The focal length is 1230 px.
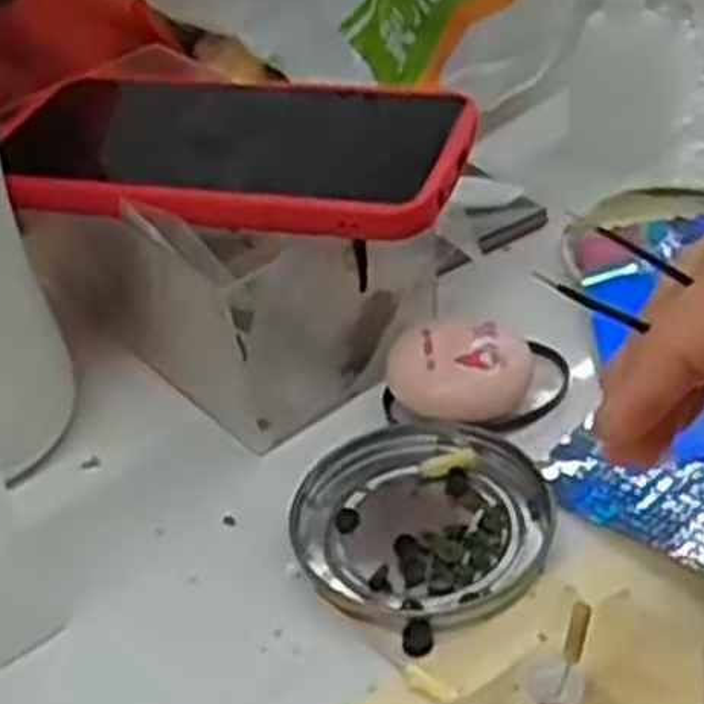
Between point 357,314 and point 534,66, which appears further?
point 534,66

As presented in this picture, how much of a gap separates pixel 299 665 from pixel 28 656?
0.082m

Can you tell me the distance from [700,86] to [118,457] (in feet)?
1.101

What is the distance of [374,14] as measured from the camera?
0.499 m

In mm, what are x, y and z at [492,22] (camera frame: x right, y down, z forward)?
(62, -146, 540)

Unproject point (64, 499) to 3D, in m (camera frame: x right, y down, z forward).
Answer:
(-0.097, 0.050, 0.414)

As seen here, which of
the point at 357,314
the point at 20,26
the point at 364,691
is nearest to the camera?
the point at 364,691

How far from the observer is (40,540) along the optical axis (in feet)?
1.310

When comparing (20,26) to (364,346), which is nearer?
(364,346)

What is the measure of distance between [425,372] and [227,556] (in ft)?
0.291

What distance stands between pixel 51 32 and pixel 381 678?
0.297 meters

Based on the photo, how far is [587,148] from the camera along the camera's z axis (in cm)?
54.7

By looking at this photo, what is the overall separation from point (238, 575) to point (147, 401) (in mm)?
95

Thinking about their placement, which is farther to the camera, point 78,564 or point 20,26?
point 20,26

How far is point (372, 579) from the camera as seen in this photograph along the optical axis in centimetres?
36.8

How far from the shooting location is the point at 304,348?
1.442 ft

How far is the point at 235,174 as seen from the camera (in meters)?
0.589

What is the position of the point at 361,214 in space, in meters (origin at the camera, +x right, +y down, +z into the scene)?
(0.003, -0.043, 0.377)

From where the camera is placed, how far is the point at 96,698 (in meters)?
0.346

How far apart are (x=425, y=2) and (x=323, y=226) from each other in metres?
0.184

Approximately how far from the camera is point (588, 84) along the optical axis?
0.531 meters

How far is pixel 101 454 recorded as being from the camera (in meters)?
0.431

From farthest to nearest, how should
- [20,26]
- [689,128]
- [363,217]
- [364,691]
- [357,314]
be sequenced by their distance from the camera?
1. [689,128]
2. [20,26]
3. [357,314]
4. [363,217]
5. [364,691]
